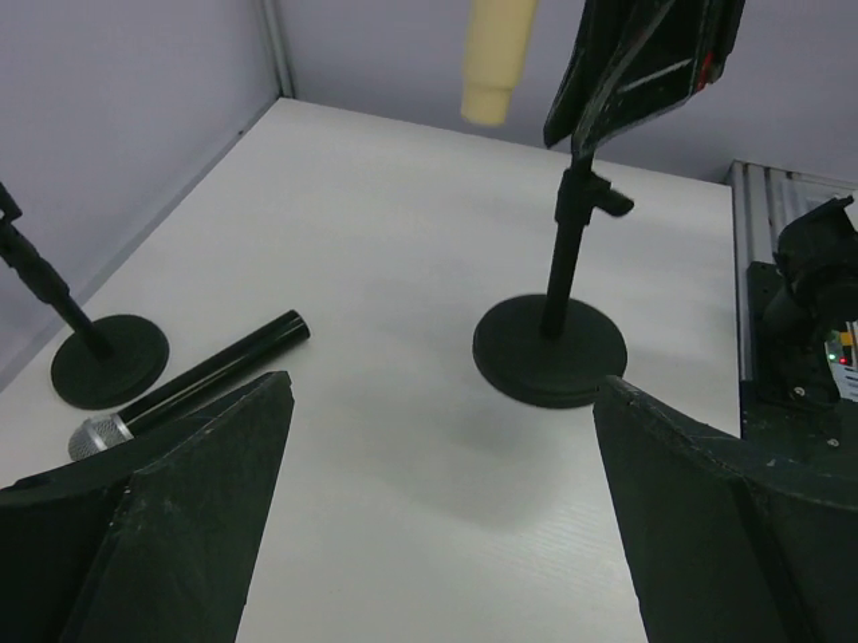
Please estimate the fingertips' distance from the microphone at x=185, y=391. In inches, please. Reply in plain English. The microphone at x=185, y=391 lies roughly 16.0 inches from the fingertips.
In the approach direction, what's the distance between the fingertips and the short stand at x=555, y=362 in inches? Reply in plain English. The axial distance from the jaws to the short stand at x=555, y=362 is 5.8 inches.
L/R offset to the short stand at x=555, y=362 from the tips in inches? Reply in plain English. Laterally, the short stand at x=555, y=362 lies away from the gripper tips by 3.4 inches right.
